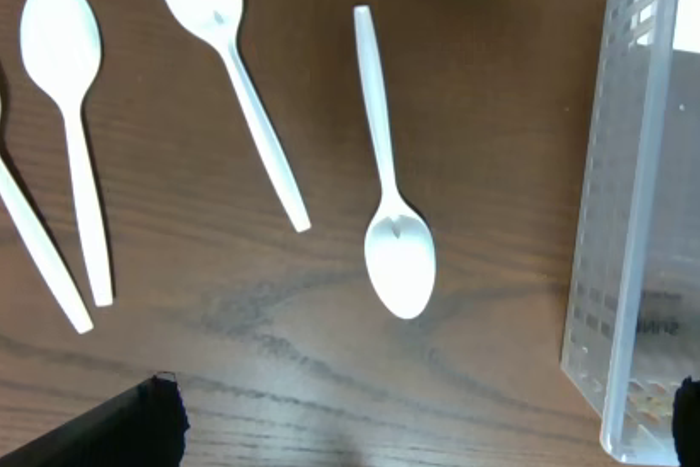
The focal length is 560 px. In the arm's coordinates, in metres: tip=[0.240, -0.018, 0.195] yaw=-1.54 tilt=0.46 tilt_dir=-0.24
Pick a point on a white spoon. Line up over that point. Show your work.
White spoon: pixel (402, 266)
Where the gripper would land: (371, 272)
Error right in the image ≈ 0.017 m
Error up in the image ≈ 0.002 m
Image right, in the arm's axes = (cos(yaw), sin(yaw)) = (cos(-1.54), sin(-1.54)) = (0.031, -1.000)
Image up, in the arm's axes = (-sin(yaw), cos(yaw)) = (1.000, 0.031)
Move = error right × image right + error up × image up = 0.017 × (0.031, -1.000) + 0.002 × (1.000, 0.031) = (0.003, -0.017) m
New position = tip + move = (0.240, -0.018) + (0.003, -0.017) = (0.243, -0.035) m
Length of the move = √(0.003² + (-0.017)²) = 0.017 m
Already lined up (within 0.02 m)? 0.017 < 0.02, so yes
